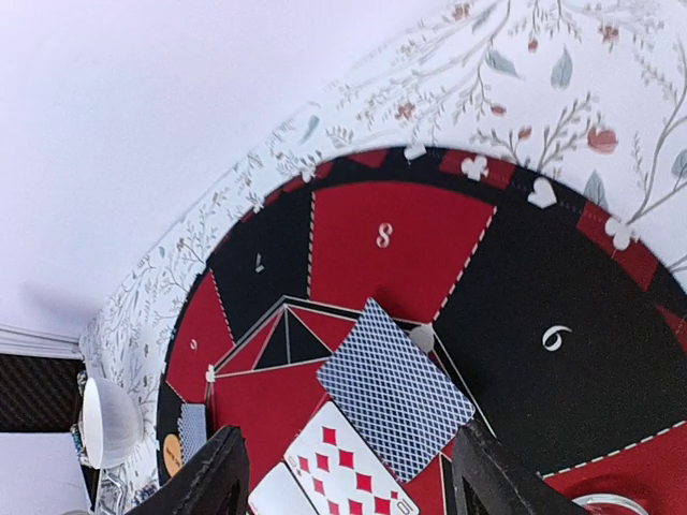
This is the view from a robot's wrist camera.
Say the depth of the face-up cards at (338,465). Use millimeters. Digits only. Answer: 188
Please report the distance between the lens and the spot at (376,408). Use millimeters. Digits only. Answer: 186
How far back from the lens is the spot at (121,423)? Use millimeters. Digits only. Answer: 336
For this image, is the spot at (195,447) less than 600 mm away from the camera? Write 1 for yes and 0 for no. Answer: 1
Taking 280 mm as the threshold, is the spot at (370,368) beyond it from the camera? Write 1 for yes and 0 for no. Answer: 0
